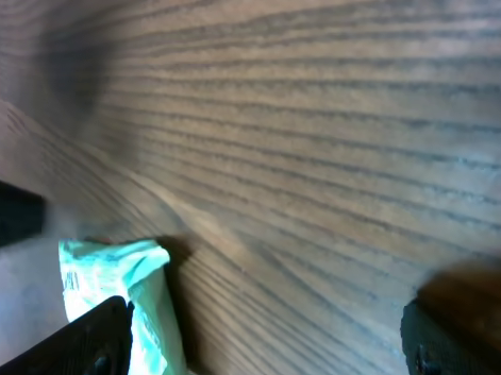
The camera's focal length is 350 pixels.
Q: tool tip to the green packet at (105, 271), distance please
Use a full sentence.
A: Measured at the fingertips, my distance to the green packet at (105, 271) is 9.4 cm.
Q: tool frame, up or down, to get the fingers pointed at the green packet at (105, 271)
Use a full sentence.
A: For pointing at the green packet at (105, 271), the required vertical shift in the gripper's frame is down.
